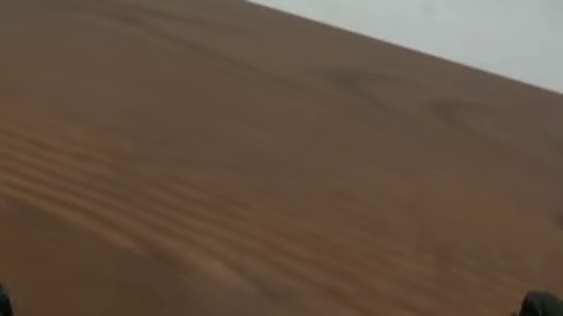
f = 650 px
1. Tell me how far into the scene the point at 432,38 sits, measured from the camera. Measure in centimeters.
59.6 centimeters
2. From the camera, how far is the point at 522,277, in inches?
15.2 inches
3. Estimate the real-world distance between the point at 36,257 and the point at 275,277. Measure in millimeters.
119 millimeters
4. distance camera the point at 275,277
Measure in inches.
13.4 inches
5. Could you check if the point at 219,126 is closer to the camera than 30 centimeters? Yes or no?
no
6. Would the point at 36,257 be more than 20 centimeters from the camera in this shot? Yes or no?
yes
